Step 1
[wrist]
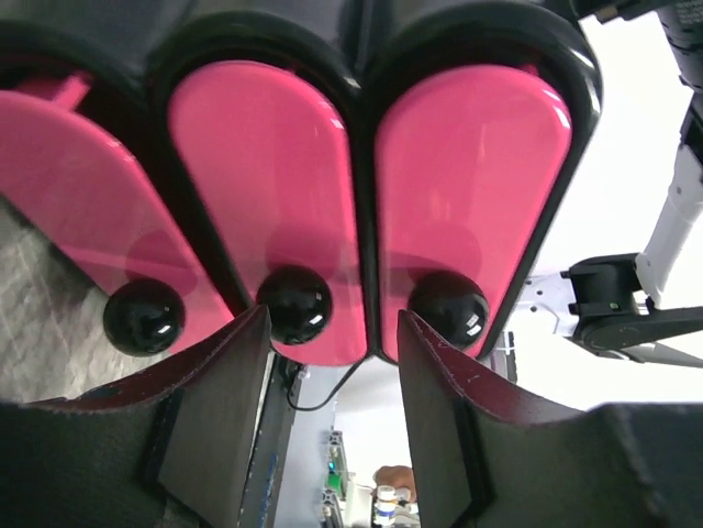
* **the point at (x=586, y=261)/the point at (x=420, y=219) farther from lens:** the point at (x=586, y=261)
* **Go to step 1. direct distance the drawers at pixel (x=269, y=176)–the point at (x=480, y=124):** 2.2 inches
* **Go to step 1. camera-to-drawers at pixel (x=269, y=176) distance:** 4.7 inches
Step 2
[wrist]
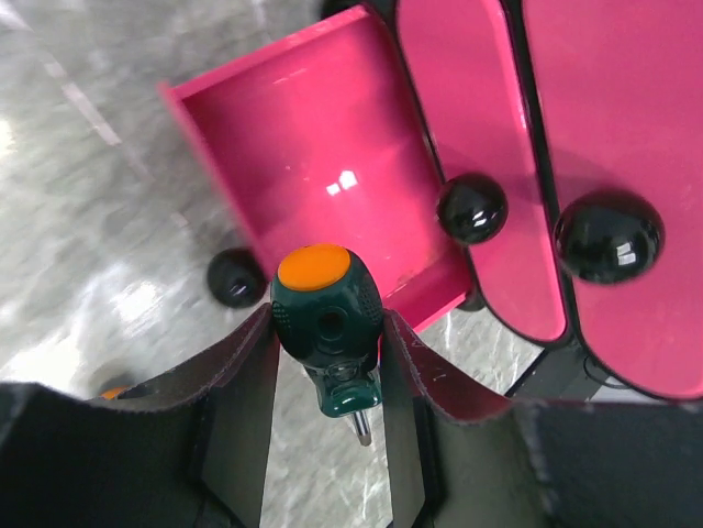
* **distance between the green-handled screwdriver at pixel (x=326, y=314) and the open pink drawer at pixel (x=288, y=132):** 4.7 inches
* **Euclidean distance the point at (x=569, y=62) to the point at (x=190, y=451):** 5.4 inches
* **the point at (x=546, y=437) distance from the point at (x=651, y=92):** 4.6 inches
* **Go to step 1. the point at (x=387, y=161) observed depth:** 4.5 inches
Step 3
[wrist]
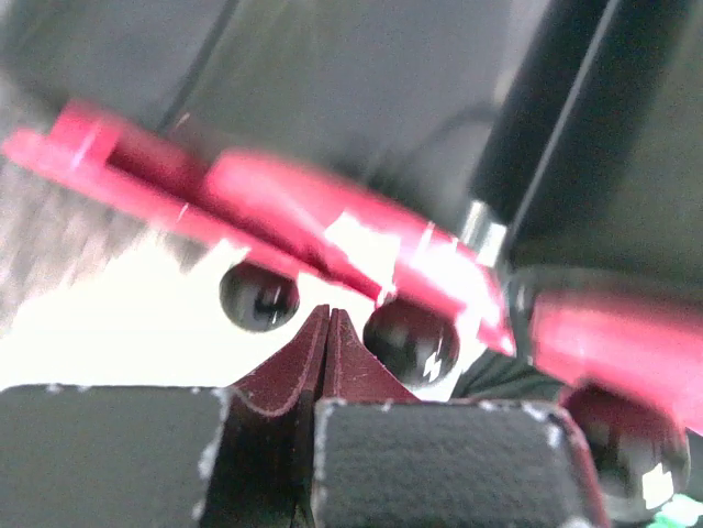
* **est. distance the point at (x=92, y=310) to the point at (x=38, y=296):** 0.7 inches
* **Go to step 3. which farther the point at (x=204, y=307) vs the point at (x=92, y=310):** the point at (x=204, y=307)
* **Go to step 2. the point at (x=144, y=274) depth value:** 8.2 inches
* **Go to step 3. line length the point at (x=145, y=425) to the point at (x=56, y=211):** 4.5 inches
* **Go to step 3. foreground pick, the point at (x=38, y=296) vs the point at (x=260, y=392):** the point at (x=260, y=392)
